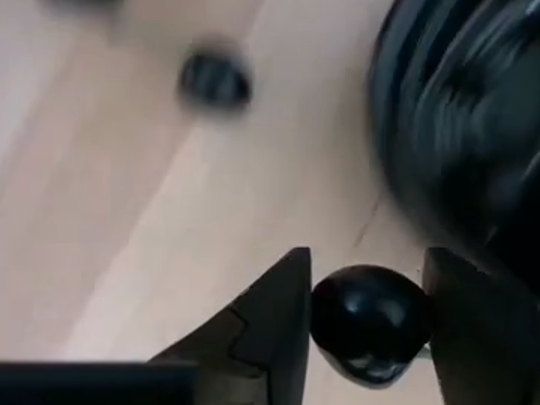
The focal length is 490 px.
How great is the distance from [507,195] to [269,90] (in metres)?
0.095

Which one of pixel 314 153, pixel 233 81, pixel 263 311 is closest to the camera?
pixel 263 311

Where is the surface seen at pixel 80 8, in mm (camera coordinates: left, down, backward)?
(65, -67, -174)

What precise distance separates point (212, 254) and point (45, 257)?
0.189 feet

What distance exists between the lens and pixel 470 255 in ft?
0.461

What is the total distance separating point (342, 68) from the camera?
0.178m

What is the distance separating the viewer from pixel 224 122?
178 millimetres

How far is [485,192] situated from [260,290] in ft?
0.378

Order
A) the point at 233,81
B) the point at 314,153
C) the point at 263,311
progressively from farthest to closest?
the point at 314,153 → the point at 233,81 → the point at 263,311

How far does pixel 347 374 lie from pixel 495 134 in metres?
0.122

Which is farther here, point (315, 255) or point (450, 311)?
point (315, 255)

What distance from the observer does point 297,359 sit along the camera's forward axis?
86 millimetres

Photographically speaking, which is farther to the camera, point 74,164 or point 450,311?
point 74,164

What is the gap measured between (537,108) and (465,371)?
139 millimetres

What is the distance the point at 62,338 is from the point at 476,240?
0.147 meters

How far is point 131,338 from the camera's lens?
0.601 ft

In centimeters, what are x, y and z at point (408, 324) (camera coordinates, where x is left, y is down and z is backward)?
(-2.6, 2.3, -8.9)

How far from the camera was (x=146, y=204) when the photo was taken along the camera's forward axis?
0.180 m

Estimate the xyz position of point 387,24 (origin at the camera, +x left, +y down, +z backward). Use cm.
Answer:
(-3.5, -5.2, -13.8)

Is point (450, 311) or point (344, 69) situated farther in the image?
point (344, 69)

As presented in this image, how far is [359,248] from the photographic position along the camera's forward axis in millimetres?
183

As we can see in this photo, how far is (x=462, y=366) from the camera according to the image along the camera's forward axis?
0.078 meters

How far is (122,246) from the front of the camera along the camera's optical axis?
181mm
